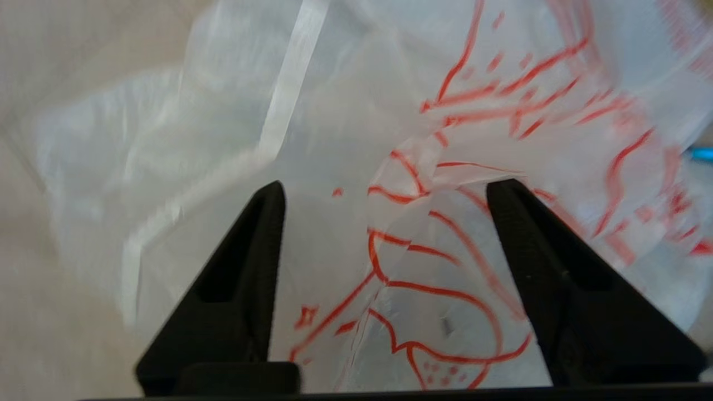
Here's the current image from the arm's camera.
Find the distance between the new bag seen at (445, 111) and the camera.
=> Approx. 43.6 centimetres
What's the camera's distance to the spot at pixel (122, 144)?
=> Approx. 49.9 centimetres
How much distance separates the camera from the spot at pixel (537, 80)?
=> Approx. 44.3 centimetres
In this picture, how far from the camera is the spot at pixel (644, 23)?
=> Approx. 43.2 centimetres
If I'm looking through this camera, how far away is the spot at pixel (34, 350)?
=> Approx. 47.8 centimetres
